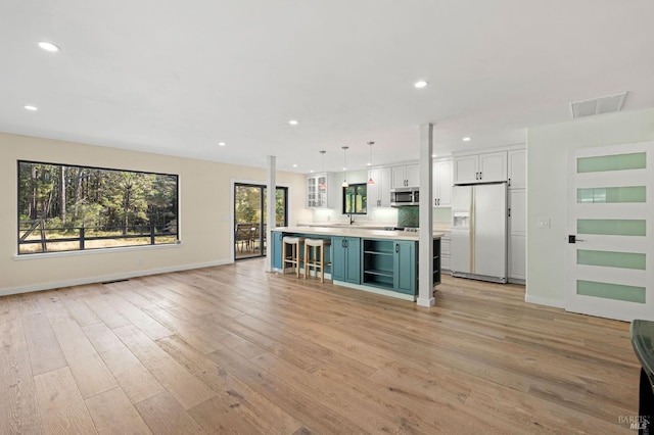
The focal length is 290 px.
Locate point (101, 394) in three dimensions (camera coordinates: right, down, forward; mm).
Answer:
(-1614, 1270, 2082)

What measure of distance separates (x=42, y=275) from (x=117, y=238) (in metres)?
1.22

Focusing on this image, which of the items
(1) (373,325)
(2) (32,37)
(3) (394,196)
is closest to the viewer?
(2) (32,37)

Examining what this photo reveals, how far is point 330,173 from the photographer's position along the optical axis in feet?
28.8

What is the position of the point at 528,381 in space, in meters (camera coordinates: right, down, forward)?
(1.55, 1.26, 2.23)

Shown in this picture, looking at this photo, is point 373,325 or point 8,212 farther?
point 8,212

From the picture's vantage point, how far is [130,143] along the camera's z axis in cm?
533

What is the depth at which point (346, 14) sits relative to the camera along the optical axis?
1838 millimetres

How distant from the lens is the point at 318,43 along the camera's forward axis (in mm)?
2148

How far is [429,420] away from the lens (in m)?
1.82

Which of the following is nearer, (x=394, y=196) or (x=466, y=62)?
(x=466, y=62)

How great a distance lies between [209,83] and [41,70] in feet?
4.66

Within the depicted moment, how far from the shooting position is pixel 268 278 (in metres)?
5.74

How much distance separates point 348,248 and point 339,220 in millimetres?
3763

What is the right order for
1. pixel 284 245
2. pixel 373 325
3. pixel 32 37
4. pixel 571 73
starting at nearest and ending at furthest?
1. pixel 32 37
2. pixel 571 73
3. pixel 373 325
4. pixel 284 245

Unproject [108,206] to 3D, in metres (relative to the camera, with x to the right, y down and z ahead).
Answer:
(-4.31, -0.21, 5.75)

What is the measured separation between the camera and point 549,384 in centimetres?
219

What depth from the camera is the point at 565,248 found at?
13.0ft

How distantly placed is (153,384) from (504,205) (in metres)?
5.72

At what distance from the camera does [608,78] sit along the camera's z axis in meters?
2.66

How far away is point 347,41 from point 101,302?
4.71 m

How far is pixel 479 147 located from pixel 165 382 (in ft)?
19.3

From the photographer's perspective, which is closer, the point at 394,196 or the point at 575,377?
the point at 575,377
